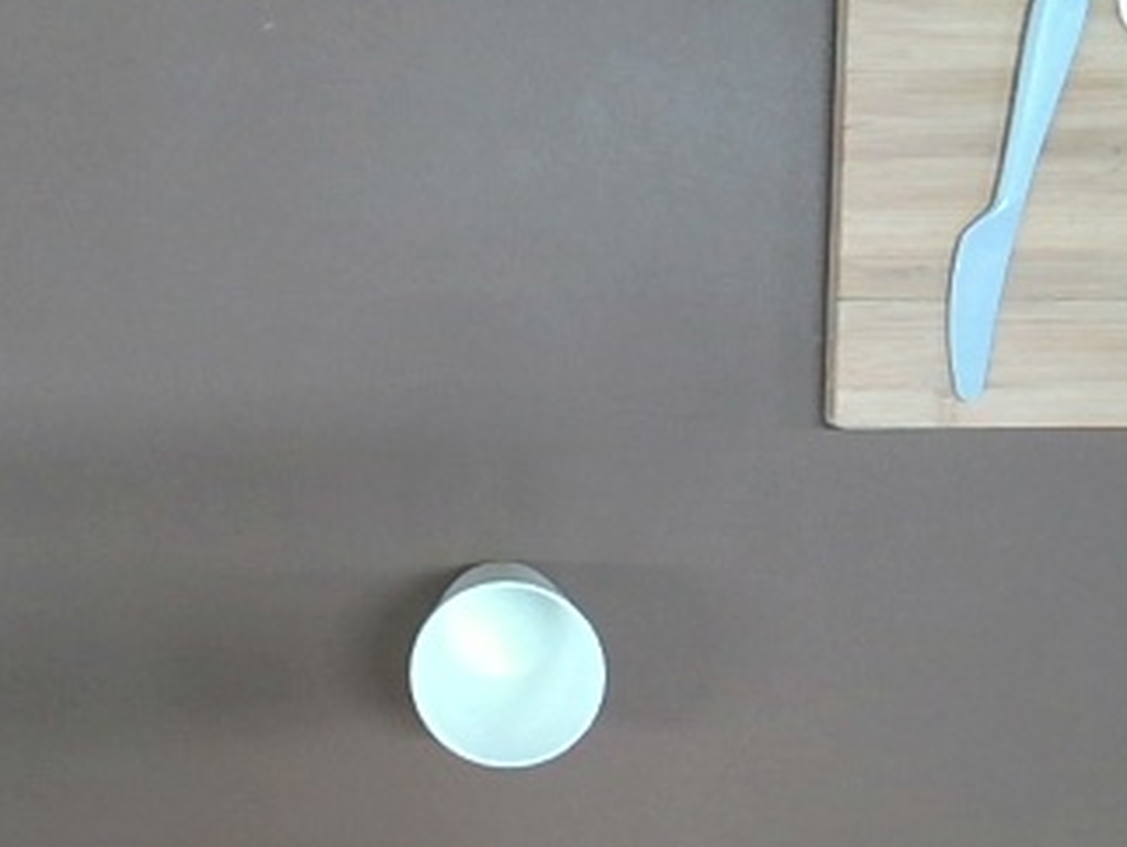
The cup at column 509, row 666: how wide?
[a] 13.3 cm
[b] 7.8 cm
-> [b] 7.8 cm
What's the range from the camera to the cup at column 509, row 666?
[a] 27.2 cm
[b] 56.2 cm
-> [b] 56.2 cm
